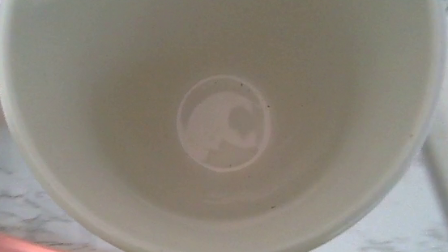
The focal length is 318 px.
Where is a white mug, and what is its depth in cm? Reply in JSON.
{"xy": [216, 44], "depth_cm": 10.9}
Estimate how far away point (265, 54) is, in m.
0.11
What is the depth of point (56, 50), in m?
0.07
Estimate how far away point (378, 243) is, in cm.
42.9
